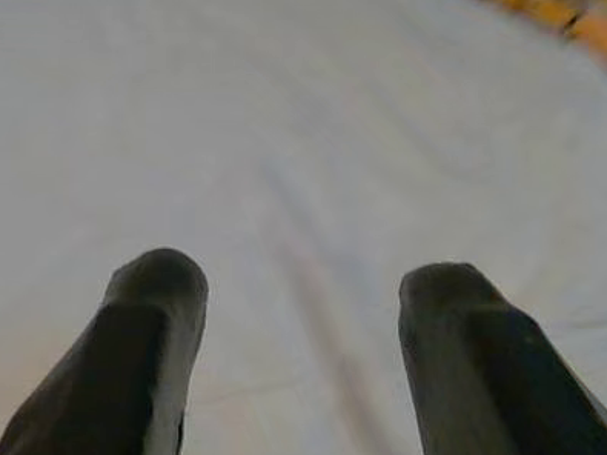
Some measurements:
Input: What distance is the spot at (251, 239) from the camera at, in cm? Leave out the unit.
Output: 27.4
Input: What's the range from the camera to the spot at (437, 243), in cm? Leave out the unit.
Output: 30.9
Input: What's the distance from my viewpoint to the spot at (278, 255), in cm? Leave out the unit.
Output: 26.9
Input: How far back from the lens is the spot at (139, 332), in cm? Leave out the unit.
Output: 7.2
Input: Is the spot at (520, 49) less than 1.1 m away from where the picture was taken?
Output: yes
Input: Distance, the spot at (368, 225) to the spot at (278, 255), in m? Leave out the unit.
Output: 0.058
